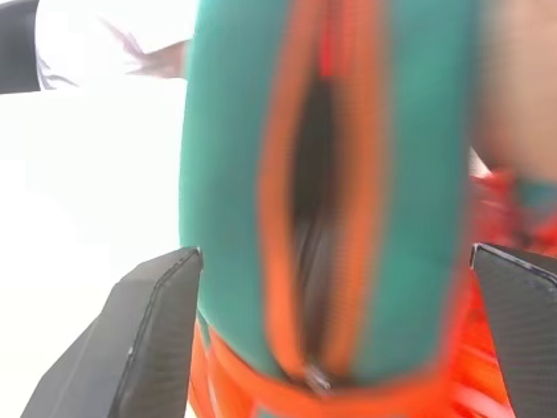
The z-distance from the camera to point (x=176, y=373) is 0.079m.
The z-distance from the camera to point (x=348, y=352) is 0.124m.
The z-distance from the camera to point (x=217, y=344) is 0.140m.
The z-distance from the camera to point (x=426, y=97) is 0.106m.
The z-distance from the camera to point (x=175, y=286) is 0.082m.
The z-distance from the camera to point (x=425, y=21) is 0.103m.
